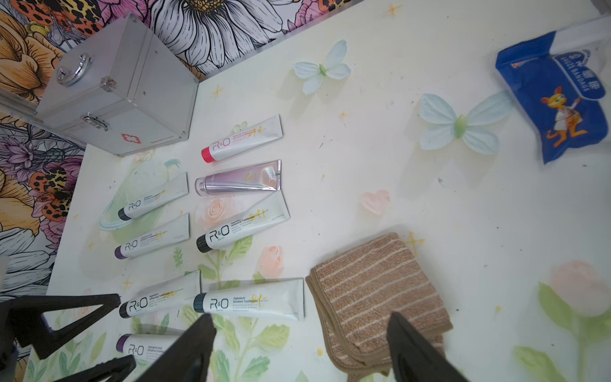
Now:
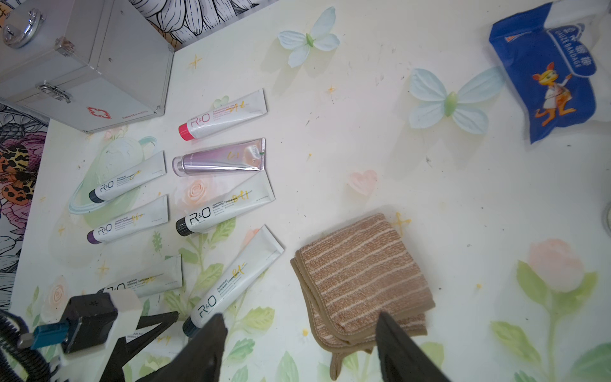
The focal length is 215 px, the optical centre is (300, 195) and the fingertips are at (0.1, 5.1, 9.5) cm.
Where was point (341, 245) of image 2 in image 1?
[355, 264]
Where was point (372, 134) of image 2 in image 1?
[384, 155]
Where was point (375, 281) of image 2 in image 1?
[390, 300]
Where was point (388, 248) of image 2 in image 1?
[402, 268]
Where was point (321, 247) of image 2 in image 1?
[335, 265]
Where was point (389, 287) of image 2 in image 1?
[404, 307]
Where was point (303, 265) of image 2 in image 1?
[317, 283]
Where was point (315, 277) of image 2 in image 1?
[329, 295]
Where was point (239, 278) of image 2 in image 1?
[255, 295]
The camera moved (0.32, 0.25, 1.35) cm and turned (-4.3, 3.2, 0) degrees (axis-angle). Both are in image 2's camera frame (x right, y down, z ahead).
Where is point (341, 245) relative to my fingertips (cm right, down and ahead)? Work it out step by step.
Match in image 1: (355, 264)
Lens distortion: small
With the camera's turn undone = (355, 264) rotated by (4.3, -3.2, 0) degrees = (341, 246)
Shift in y = 246 - 245 = 1 px, too small to triangulate
Depth ≈ 25.9 cm
Right of the camera ≈ 5.0 cm
Down from the camera ≈ 5.6 cm
From the fingertips = (right, down, depth) - fingertips = (5.0, 5.6, 25.9) - (0.1, 5.1, 9.5) = (4.9, 0.5, 16.4) cm
Would closing now pinch that exact spot? no
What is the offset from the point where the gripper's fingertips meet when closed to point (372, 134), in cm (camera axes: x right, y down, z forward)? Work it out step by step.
Match in image 1: (384, 155)
Lens distortion: small
With the camera's turn undone = (384, 155) rotated by (4.3, -3.2, 0) degrees = (372, 139)
Shift in y = 139 - 134 = 5 px, too small to triangulate
Depth ≈ 29.7 cm
Right of the camera ≈ 9.9 cm
Down from the camera ≈ -8.0 cm
From the fingertips = (right, down, depth) - fingertips = (9.9, -8.0, 29.7) - (0.1, 5.1, 9.5) = (9.8, -13.1, 20.2) cm
Would closing now pinch that exact spot? no
